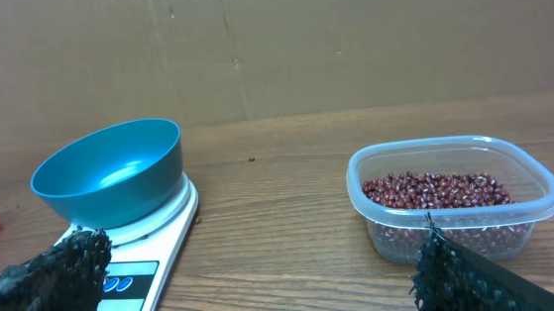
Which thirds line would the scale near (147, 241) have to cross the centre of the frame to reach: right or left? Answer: Right
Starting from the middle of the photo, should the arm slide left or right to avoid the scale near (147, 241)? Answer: Right
